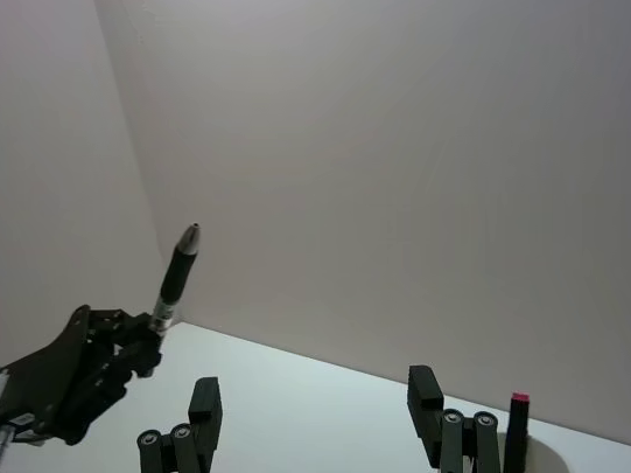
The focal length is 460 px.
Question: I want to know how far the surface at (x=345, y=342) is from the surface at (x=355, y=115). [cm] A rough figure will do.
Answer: 35

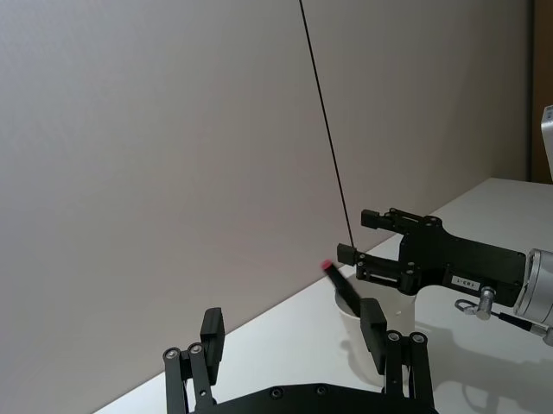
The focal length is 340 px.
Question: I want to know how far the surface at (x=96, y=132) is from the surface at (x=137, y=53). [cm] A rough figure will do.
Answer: 11

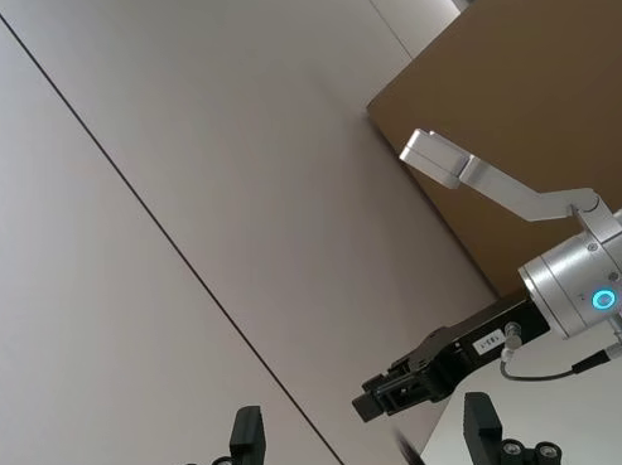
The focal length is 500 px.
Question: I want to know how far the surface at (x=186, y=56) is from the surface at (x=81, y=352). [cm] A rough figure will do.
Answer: 47

